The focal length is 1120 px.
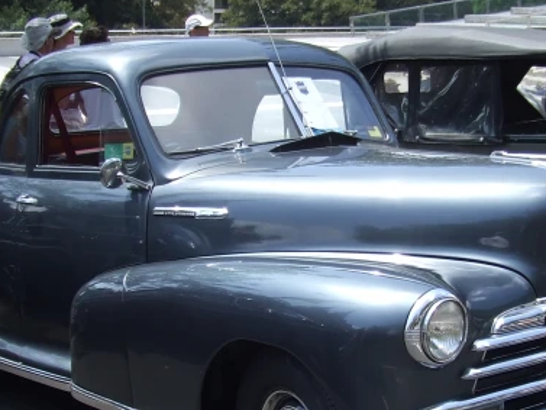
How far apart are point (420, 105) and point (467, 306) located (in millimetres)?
4040

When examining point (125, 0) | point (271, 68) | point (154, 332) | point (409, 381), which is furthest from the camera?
point (125, 0)

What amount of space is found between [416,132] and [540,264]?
12.2ft

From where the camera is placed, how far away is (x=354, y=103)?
18.0 feet

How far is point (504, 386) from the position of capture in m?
3.64

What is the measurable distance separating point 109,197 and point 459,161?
63.3 inches

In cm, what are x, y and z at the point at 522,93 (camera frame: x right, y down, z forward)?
(158, -71, 709)

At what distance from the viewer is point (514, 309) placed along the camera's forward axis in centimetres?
366

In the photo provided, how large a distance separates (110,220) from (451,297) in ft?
6.30

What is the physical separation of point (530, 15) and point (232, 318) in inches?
925

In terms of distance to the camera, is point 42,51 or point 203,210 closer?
point 203,210

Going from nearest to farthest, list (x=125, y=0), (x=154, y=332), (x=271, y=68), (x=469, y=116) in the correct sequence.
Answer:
1. (x=154, y=332)
2. (x=271, y=68)
3. (x=469, y=116)
4. (x=125, y=0)

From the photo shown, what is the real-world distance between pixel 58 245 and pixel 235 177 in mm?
1098

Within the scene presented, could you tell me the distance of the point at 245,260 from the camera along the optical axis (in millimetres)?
4230

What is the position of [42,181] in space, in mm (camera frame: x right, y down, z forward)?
(-1110, -110, 5449)

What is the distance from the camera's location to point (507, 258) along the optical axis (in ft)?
12.5

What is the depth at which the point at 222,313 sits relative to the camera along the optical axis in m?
4.02

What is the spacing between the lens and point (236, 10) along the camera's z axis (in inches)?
1772

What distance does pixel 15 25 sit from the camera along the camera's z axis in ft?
127

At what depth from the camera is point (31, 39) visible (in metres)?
8.33

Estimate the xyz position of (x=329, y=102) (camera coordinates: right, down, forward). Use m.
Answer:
(0.27, -0.49, 5.33)

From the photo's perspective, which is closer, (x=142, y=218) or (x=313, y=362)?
(x=313, y=362)

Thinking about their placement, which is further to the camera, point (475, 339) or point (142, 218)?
point (142, 218)
